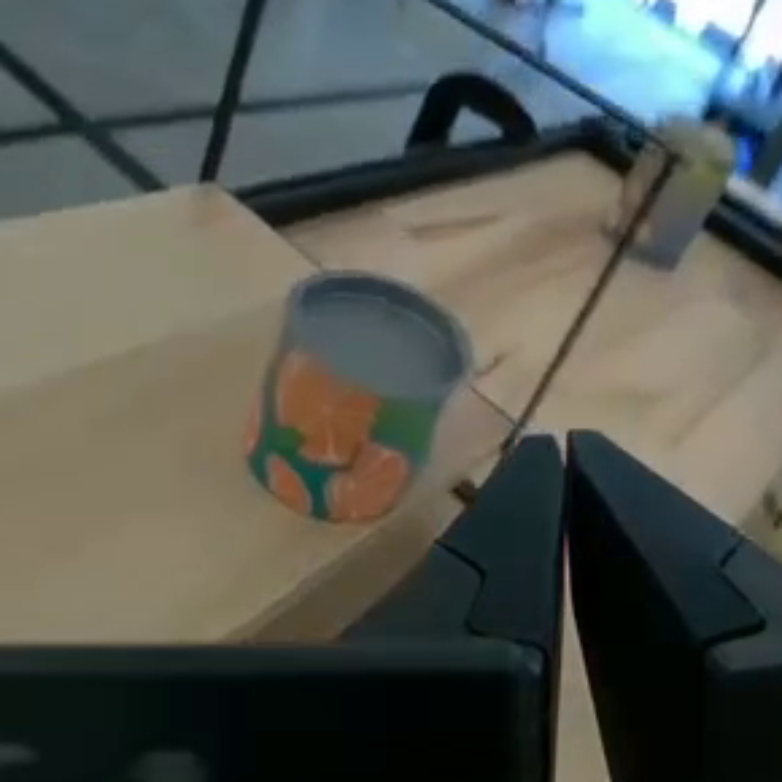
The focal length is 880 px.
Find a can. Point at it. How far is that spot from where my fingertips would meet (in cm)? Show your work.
Where the fingertips would meet: at (561, 472), depth ≈ 11.0 cm
Can: at (373, 354), depth ≈ 28.1 cm
Forward = object depth − fingertip depth = 28.1 − 11.0 = 17.1 cm
Right of the fingertips ≈ -4.4 cm
Down from the fingertips ≈ -0.8 cm
Straight-line distance = √(forward² + right² + down²) = √(17.1² + (-4.4)² + (-0.8)²) = 17.7 cm
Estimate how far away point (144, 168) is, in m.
2.116
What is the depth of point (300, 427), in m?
0.271
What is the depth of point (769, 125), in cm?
268.8
